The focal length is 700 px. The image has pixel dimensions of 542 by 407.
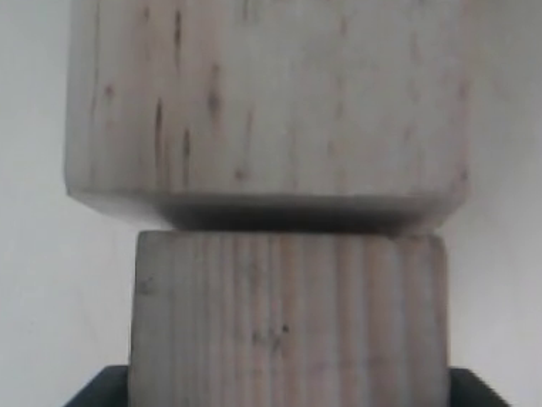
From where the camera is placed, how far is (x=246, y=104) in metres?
0.099

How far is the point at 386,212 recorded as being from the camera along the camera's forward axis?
4.08 inches

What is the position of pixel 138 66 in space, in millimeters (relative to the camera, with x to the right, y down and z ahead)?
(-19, -20, 102)

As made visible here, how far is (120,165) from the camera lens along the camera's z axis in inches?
3.92

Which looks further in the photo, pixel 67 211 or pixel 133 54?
pixel 67 211

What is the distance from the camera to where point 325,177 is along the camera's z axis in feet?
0.317

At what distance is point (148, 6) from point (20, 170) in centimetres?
7.8

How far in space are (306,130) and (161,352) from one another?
0.037m

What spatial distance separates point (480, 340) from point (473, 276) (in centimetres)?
1.3

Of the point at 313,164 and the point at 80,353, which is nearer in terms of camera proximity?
the point at 313,164

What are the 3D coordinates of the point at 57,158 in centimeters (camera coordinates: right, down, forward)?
(-5.0, -1.0, 16.5)

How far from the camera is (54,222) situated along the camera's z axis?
0.163 meters

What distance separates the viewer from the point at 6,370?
0.522 feet

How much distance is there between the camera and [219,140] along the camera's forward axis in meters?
0.099

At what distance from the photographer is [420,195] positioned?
96 millimetres

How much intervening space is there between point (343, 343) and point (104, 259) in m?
0.079

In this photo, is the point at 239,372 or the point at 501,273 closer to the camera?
the point at 239,372

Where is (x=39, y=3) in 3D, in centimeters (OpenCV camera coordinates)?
(-5.6, -4.8, 17.2)

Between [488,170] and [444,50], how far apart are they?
60 mm

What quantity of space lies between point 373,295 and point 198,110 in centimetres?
3.6

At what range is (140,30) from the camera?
0.336 ft
